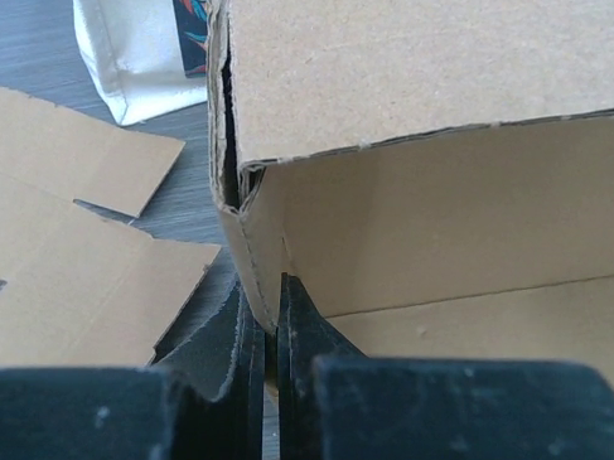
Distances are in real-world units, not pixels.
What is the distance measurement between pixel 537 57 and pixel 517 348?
18.5 cm

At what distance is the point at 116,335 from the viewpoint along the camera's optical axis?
246 millimetres

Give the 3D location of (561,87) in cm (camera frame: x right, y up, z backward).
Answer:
(4.3, 2.4, -8.5)

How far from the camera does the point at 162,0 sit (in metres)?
0.282

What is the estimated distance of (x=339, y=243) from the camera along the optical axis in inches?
7.49

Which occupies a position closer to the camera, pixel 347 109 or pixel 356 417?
pixel 356 417

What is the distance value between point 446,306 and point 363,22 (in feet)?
0.587

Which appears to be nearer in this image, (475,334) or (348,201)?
(348,201)

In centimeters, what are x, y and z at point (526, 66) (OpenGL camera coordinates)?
(3.8, 2.9, -8.8)

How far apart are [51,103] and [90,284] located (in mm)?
153

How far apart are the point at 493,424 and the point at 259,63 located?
0.072 meters

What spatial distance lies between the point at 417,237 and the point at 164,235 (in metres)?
0.152

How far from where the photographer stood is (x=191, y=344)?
92 mm

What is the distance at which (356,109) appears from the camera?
0.270ft

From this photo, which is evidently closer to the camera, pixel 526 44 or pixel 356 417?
pixel 356 417

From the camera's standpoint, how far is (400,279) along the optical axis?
218 mm

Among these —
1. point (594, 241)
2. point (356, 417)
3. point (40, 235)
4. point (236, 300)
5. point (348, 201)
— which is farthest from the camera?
point (40, 235)

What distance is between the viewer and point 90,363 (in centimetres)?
23.9

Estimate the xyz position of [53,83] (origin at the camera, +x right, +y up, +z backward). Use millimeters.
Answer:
(-192, 111, -363)

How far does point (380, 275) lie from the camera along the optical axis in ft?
0.701

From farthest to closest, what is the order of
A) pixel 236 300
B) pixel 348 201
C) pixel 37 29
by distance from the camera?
pixel 37 29 → pixel 348 201 → pixel 236 300

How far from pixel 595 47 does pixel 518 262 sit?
146mm

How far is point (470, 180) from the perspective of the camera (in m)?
0.173
